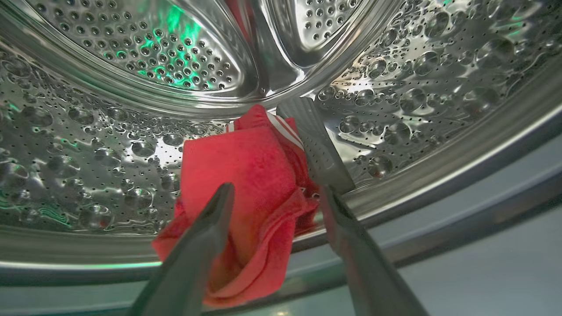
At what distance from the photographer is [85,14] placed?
0.726ft

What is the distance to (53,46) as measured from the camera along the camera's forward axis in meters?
0.236

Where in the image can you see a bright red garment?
[246,175]
